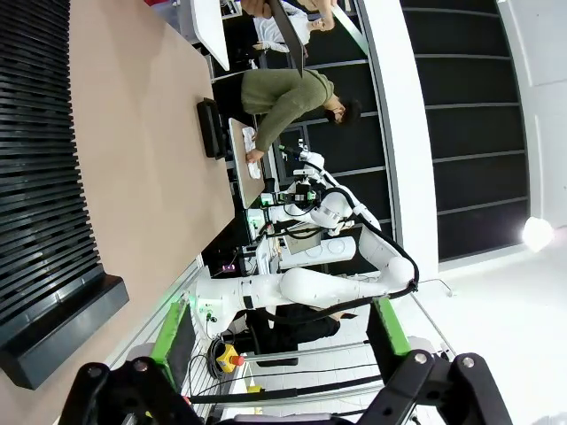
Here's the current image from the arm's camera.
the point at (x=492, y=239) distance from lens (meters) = 5.1
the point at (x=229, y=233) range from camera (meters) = 2.0
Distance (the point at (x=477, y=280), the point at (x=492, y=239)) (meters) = 1.1
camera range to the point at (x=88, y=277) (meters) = 0.3
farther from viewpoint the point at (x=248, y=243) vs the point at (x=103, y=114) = point at (x=248, y=243)
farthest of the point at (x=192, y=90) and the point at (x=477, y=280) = point at (x=477, y=280)
